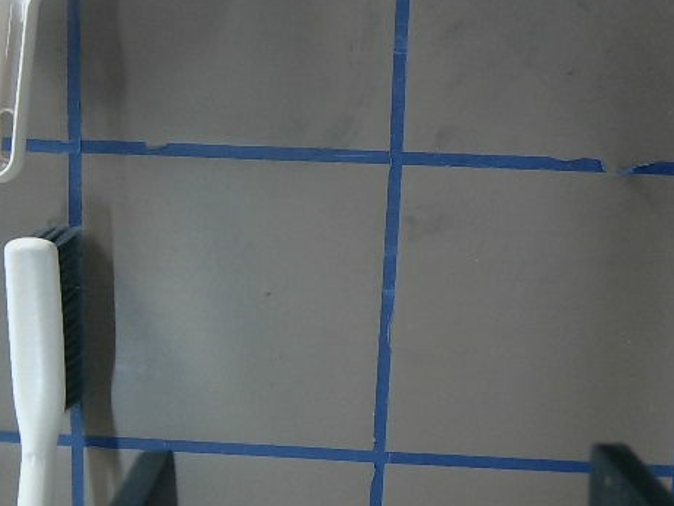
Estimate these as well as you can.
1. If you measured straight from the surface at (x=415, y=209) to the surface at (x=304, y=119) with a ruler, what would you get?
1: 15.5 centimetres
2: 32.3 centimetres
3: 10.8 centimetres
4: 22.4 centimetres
3
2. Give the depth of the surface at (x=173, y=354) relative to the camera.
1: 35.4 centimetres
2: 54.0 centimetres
2
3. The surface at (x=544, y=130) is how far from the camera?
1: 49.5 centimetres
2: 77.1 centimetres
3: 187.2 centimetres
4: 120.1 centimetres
1
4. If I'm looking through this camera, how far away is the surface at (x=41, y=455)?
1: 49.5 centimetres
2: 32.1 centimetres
1
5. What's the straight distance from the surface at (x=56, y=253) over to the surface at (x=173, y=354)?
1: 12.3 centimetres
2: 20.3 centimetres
1
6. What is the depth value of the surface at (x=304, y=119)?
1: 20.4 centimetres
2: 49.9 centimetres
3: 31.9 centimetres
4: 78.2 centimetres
2
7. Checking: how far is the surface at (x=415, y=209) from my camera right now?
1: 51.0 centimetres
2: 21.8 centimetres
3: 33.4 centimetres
1
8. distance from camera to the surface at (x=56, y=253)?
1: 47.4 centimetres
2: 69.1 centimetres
1
